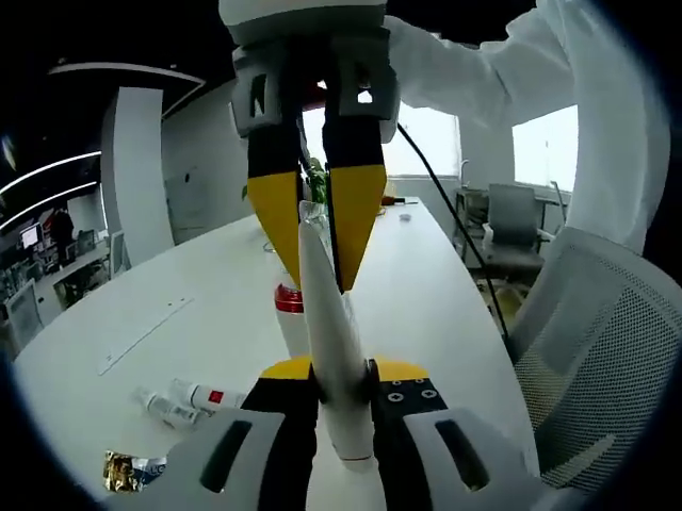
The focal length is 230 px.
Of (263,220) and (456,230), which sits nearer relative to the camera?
(263,220)

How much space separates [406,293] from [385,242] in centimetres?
29.9

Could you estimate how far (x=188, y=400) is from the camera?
5.95 inches

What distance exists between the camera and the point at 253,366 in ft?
0.79

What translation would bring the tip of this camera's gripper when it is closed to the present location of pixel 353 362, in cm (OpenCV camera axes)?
(0.6, -0.7, -4.1)

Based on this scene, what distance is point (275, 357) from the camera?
0.855ft

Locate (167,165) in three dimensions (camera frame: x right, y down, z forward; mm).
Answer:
(-3044, -1542, 2744)

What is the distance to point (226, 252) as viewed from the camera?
69.1 centimetres

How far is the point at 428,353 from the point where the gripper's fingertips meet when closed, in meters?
0.17

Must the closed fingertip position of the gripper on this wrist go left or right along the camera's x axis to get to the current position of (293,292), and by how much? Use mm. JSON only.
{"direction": "left", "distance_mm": 33}

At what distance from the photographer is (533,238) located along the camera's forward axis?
1.35 meters

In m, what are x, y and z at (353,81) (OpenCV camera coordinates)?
(0.003, -0.075, 0.076)

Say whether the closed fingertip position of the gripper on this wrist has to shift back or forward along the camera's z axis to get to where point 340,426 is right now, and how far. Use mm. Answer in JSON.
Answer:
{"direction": "back", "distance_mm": 42}

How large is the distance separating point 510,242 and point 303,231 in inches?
74.80

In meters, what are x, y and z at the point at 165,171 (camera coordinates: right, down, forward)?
(-3.113, -1.447, 2.784)

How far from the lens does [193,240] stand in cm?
95.7

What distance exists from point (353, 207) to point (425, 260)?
478mm

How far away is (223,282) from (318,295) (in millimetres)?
489

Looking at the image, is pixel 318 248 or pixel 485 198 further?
pixel 485 198

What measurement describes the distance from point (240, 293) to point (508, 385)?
0.48 meters

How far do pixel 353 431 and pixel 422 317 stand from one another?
0.26 m

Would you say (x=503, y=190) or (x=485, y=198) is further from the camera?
(x=485, y=198)

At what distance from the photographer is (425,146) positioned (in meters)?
2.06

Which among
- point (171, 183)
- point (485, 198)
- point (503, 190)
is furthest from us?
point (171, 183)

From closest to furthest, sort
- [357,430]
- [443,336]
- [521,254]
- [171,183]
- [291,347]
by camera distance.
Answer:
1. [357,430]
2. [291,347]
3. [443,336]
4. [521,254]
5. [171,183]

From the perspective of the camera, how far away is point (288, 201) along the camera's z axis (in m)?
0.08

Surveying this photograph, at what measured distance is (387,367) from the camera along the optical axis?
91 millimetres
